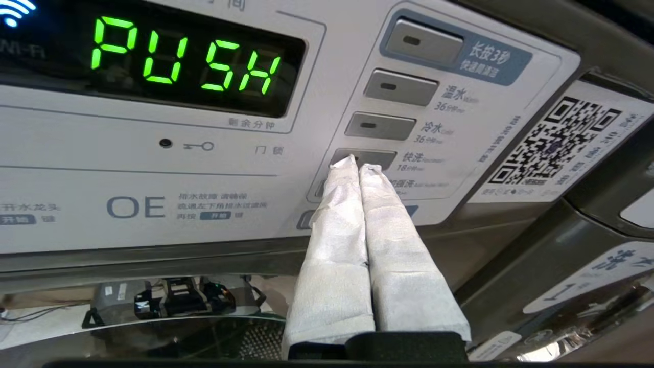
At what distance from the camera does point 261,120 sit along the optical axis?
3.92 inches

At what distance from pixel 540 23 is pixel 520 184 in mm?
122

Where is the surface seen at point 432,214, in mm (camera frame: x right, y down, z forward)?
(59, 14, 182)

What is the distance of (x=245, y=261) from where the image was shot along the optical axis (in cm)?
15.3

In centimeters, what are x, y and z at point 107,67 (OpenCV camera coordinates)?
(-5.0, -2.8, 7.6)

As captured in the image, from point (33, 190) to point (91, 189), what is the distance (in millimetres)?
13

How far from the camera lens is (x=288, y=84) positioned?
0.094m

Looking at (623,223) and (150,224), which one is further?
(623,223)

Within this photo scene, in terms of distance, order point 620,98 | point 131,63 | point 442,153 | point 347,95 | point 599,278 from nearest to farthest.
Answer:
1. point 131,63
2. point 347,95
3. point 442,153
4. point 620,98
5. point 599,278

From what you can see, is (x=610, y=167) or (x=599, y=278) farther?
(x=599, y=278)

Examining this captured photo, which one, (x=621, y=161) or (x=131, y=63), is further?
(x=621, y=161)

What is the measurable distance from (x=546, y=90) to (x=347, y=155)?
0.299 ft

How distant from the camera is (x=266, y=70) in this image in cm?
8.9

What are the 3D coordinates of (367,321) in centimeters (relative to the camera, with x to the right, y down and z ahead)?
(1.0, 3.0, 7.6)

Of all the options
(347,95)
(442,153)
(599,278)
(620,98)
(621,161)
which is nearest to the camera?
(347,95)

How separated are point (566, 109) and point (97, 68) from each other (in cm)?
19.7

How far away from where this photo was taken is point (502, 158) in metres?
0.167

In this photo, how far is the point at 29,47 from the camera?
68mm

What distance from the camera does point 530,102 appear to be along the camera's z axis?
14.0cm

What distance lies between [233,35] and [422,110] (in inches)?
2.83

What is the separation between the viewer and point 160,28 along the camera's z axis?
7.4 cm

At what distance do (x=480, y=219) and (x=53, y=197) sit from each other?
0.737ft

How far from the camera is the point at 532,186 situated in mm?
217
